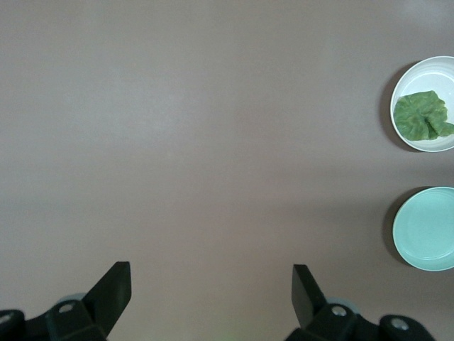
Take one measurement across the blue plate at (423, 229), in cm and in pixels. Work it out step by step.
Physical size ≈ 18.5 cm
Edges: (423, 190), (423, 269)
Size in pixels = 269 - 190 = 79 px
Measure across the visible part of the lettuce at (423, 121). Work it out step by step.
Physical size ≈ 10.5 cm
Edges: (416, 93), (428, 139)
Size in pixels = √((428 - 416)² + (139 - 93)²) = 48 px
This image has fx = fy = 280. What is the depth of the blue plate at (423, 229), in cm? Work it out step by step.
Distance from the camera = focal length × physical size / size in pixels = 280 × 18.5 / 79 = 65.6 cm
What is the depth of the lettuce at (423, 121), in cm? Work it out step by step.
Distance from the camera = focal length × physical size / size in pixels = 280 × 10.5 / 48 = 61.2 cm
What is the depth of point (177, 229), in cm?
65.7
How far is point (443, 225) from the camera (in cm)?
63.2
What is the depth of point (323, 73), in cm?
60.1
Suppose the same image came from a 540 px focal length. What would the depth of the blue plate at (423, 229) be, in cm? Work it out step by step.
Distance from the camera = focal length × physical size / size in pixels = 540 × 18.5 / 79 = 126.5 cm
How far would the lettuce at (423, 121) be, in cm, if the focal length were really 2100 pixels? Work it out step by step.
Distance from the camera = focal length × physical size / size in pixels = 2100 × 10.5 / 48 = 459.4 cm
